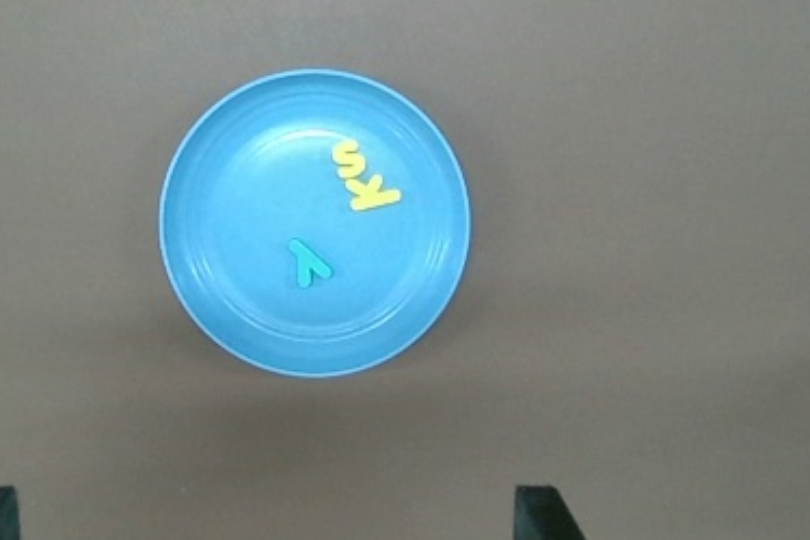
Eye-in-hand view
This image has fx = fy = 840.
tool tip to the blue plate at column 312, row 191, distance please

15.1in.

